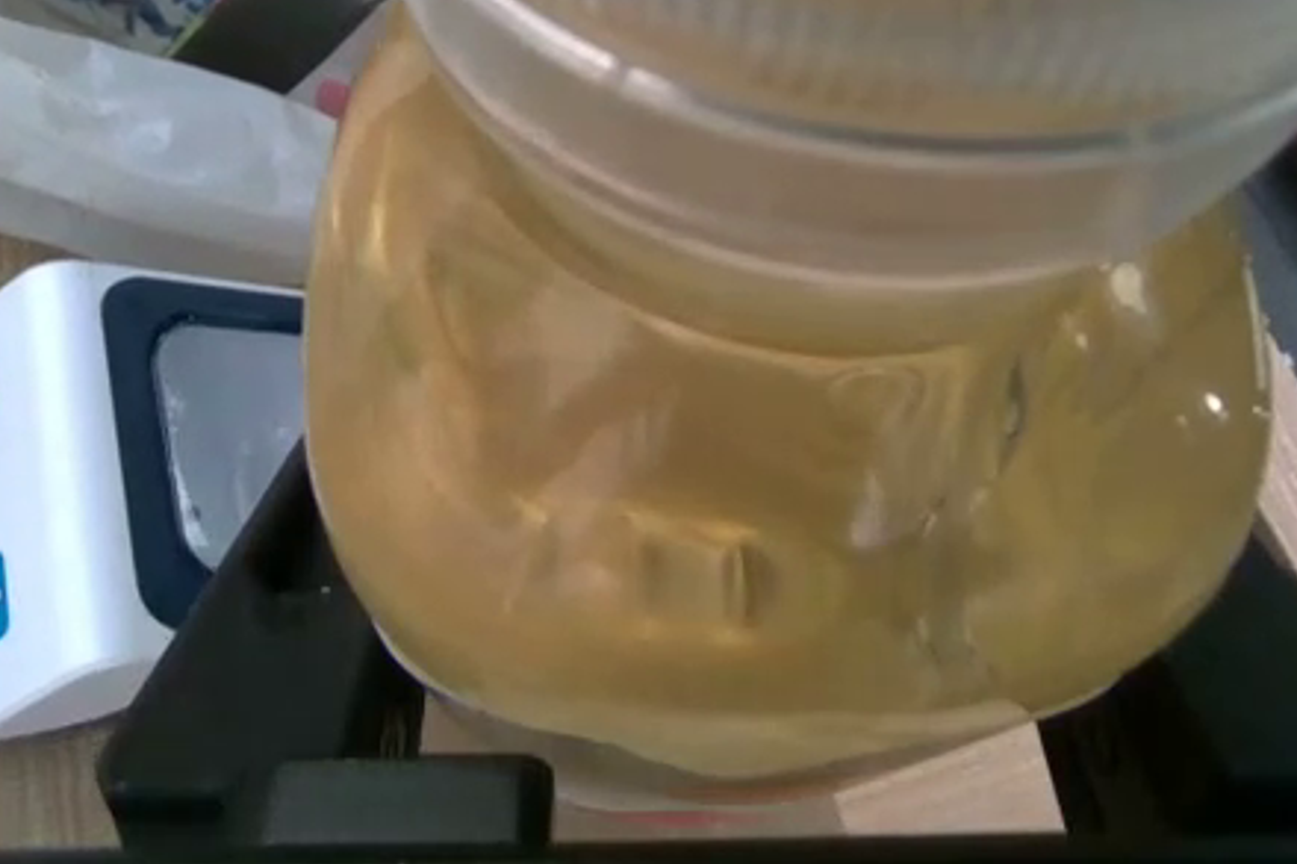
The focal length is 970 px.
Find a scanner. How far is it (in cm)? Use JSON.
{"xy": [86, 523], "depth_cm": 19.4}
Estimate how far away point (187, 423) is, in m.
0.220
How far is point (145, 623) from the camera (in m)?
0.189
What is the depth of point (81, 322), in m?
0.214
